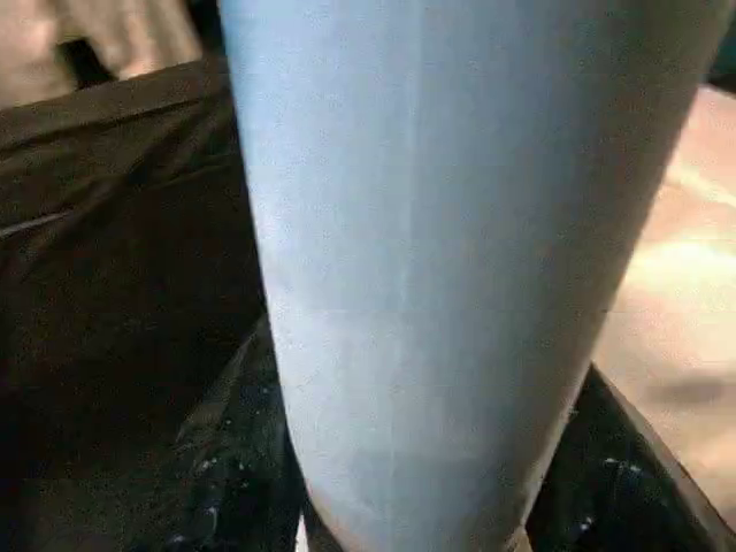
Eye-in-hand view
[INFO] point <179, 458> camera range (cm): 6.1
[INFO] true distance the leg seen at <438, 231> to point <179, 458> (cm): 4.6
[INFO] camera-to-leg seen at <438, 231> distance (cm): 4.5
[INFO] point <480, 489> distance from lens (cm): 6.4
[INFO] measured depth of point <388, 214> (cm): 4.5
[INFO] sensor-to-point <580, 528> distance (cm): 6.6
[INFO] point <378, 277> ↔ point <159, 449> distance (cm): 21.9
[INFO] point <388, 214> → point <580, 528> length (cm): 5.6
